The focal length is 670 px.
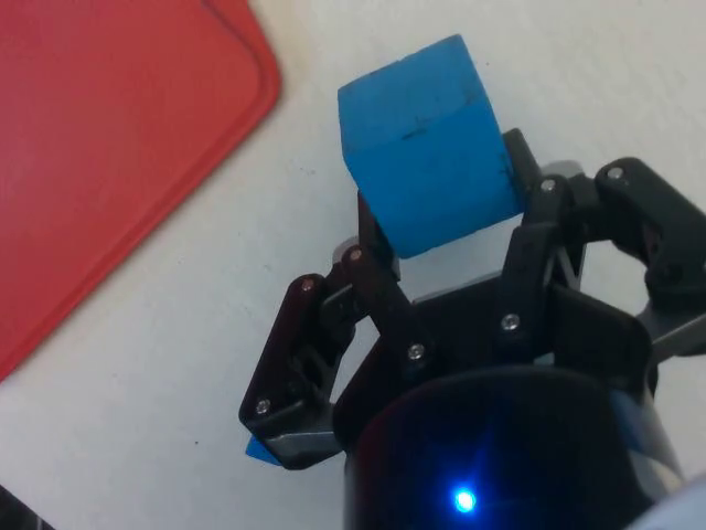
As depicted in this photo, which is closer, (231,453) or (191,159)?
(191,159)

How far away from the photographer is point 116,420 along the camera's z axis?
516 mm

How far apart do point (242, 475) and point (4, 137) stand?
0.969 ft

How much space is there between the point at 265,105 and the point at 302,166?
4.3 cm

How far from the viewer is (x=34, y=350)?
19.30 inches

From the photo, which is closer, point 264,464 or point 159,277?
point 159,277

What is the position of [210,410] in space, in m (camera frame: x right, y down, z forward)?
(-0.108, 0.099, 0.501)

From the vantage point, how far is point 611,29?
345 mm

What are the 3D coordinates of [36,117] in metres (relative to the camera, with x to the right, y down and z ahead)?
(-0.189, -0.095, 0.403)

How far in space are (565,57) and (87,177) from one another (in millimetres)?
287

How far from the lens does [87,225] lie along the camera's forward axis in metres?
0.434

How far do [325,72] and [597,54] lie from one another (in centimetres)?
14.3

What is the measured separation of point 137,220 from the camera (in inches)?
16.76

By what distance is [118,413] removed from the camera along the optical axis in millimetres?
513

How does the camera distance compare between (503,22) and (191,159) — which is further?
(191,159)

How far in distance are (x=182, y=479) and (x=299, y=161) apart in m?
0.290

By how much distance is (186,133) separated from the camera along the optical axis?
0.394 meters

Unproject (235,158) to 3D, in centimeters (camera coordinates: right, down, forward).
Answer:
(-7.1, -7.0, 40.0)

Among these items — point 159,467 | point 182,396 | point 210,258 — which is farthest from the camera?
point 159,467

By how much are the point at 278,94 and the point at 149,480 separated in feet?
1.105

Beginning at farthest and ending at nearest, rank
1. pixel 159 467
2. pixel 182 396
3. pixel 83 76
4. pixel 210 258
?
1. pixel 159 467
2. pixel 182 396
3. pixel 210 258
4. pixel 83 76

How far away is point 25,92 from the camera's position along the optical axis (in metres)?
0.396

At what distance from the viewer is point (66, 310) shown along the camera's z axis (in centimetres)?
45.5
